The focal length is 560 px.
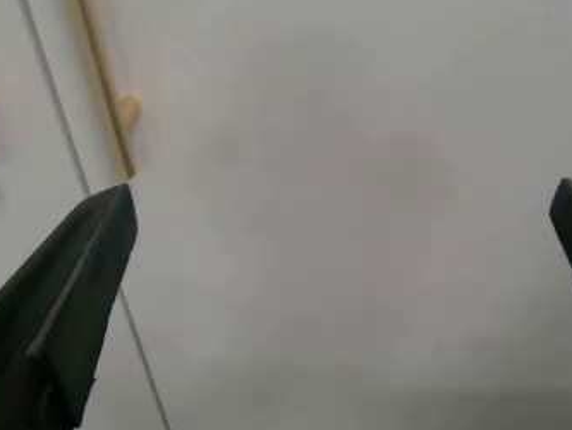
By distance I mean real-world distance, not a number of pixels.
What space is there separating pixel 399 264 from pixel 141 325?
0.193 metres

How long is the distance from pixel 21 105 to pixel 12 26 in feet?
0.143

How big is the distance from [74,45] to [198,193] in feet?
0.332

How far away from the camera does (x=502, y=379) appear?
0.437 meters

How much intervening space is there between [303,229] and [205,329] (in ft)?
0.414

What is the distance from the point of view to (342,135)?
0.952ft

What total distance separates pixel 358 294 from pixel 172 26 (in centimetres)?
21.0

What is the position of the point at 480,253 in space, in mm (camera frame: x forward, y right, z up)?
(344, 122, -24)

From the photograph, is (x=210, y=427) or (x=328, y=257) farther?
(x=210, y=427)

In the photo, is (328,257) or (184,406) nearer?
(328,257)

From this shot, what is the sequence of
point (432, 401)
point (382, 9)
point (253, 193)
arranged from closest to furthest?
1. point (382, 9)
2. point (253, 193)
3. point (432, 401)

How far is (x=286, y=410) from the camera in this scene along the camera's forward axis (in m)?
0.486

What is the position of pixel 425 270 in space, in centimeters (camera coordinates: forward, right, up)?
(35.6, 9.0, -3.6)

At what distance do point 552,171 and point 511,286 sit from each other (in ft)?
0.313

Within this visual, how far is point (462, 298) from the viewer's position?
373mm

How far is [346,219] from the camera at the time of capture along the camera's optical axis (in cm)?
33.0

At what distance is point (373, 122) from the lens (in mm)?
283

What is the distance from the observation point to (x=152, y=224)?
1.116 ft

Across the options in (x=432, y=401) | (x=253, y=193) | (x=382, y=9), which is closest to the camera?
(x=382, y=9)

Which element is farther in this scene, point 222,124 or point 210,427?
point 210,427

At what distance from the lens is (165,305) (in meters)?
0.393

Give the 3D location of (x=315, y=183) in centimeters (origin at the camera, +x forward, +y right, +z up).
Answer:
(31.3, 1.7, 1.8)

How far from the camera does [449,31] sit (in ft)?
0.815
